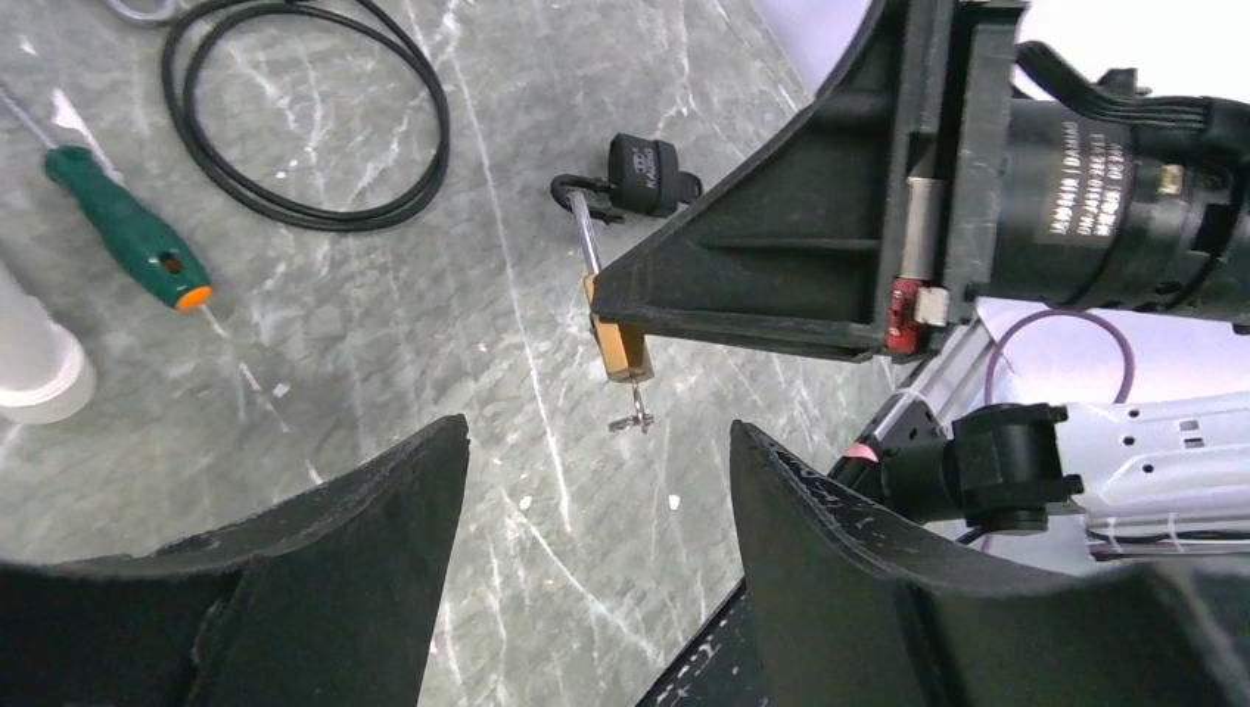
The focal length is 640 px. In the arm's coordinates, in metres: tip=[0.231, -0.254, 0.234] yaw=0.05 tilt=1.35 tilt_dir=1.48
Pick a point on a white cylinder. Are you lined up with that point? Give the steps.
White cylinder: pixel (44, 367)
Going straight down, the gripper lands at: (374, 540)
Error right in the picture ≈ -0.133 m
Error up in the picture ≈ 0.039 m
Picture right, in the arm's axes = (cos(yaw), sin(yaw)) = (cos(0.05), sin(0.05)) = (0.999, 0.050)
Picture up, in the arm's axes = (-sin(yaw), cos(yaw)) = (-0.050, 0.999)
Move = error right * picture right + error up * picture up = -0.133 * (0.999, 0.050) + 0.039 * (-0.050, 0.999) = (-0.135, 0.032) m
Goal = tip + move = (0.231, -0.254) + (-0.135, 0.032) = (0.096, -0.222) m
Distance to move = sqrt((-0.135)^2 + 0.032^2) = 0.139 m
Lined up (within 0.02 m)? 0.139 >= 0.02, so no
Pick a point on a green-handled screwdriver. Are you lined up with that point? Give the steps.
Green-handled screwdriver: pixel (149, 251)
Going straight down, the gripper lands at: (374, 540)
Error right in the picture ≈ -0.123 m
Error up in the picture ≈ 0.109 m
Picture right, in the arm's axes = (cos(yaw), sin(yaw)) = (cos(0.05), sin(0.05)) = (0.999, 0.050)
Picture up, in the arm's axes = (-sin(yaw), cos(yaw)) = (-0.050, 0.999)
Move = error right * picture right + error up * picture up = -0.123 * (0.999, 0.050) + 0.109 * (-0.050, 0.999) = (-0.128, 0.103) m
Goal = tip + move = (0.231, -0.254) + (-0.128, 0.103) = (0.103, -0.151) m
Distance to move = sqrt((-0.128)^2 + 0.103^2) = 0.164 m
Lined up (within 0.02 m)? 0.164 >= 0.02, so no
